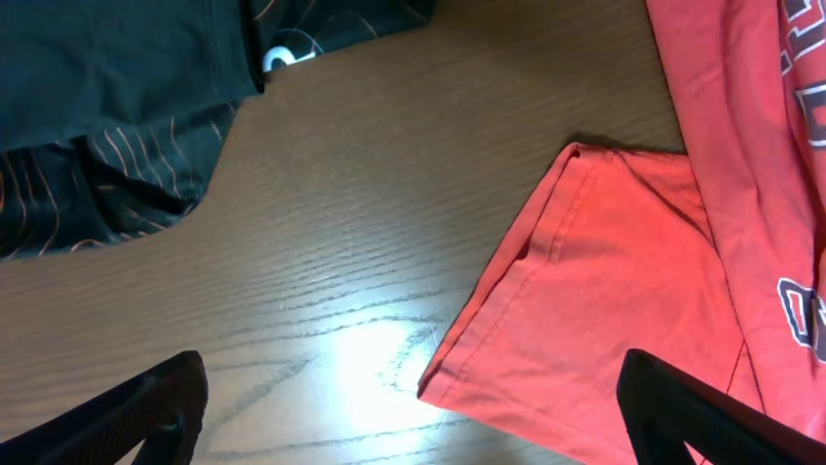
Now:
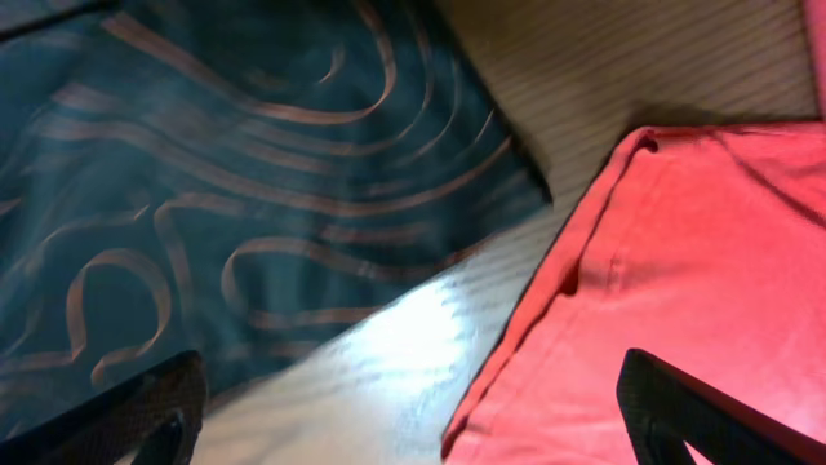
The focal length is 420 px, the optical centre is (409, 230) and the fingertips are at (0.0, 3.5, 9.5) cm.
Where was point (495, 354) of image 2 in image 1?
[467, 306]
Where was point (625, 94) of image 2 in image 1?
[562, 123]
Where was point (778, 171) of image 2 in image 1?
[663, 184]
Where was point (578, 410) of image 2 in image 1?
[528, 364]
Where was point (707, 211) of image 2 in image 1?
[618, 208]
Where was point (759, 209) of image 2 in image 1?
[652, 211]
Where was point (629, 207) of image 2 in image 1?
[565, 199]
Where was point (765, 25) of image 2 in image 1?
[649, 90]
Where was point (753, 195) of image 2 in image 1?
[647, 200]
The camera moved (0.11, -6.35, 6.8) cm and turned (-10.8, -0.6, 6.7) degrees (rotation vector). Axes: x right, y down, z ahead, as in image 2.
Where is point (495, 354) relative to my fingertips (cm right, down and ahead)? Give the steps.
In image 1: (467, 306)
Lens distortion: small
Corrected for the turn = (467, 306) rotated by (10.8, 0.6, -6.7) degrees = (474, 219)
Parallax in y = 219 - 354 = -135 px
Pixels from centre = 219 - 230 = -11 px
Depth = (focal length * move down - pixels from centre * move ahead) / parallax = (420 * (-6.35) - (-11) * 6.8) / (-135) = (-2667 - (-74.8)) / (-135) = -2592.2 / (-135) = 19.2 cm
Right of the camera = (x - centre x) * depth / focal length = (495 - 409) * 19.2 / 420 = 3.9 cm
Down from the camera = (y - centre y) * depth / focal length = (354 - 230) * 19.2 / 420 = 5.7 cm
Offset = (right, down, depth) - fingertips = (3.9, 5.7, 19.2) - (0.0, 3.5, 9.5) = (3.9, 2.2, 9.7) cm
Is that point where the fingertips would close? no
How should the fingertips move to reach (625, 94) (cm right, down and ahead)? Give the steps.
In image 1: (562, 123)
Lens distortion: small
Corrected for the turn = (562, 123) rotated by (10.8, 0.6, -6.7) degrees = (559, 13)
Parallax in y = 13 - 94 = -81 px
Pixels from centre = 13 - 230 = -217 px
Depth = (focal length * move down - pixels from centre * move ahead) / parallax = (420 * (-6.35) - (-217) * 6.8) / (-81) = (-2667 - (-1475.6)) / (-81) = -1191.4 / (-81) = 14.7 cm
Right of the camera = (x - centre x) * depth / focal length = (625 - 409) * 14.7 / 420 = 7.6 cm
Down from the camera = (y - centre y) * depth / focal length = (94 - 230) * 14.7 / 420 = -4.8 cm
Offset = (right, down, depth) - fingertips = (7.6, -4.8, 14.7) - (0.0, 3.5, 9.5) = (7.6, -8.3, 5.2) cm
Is that point where the fingertips would close? no
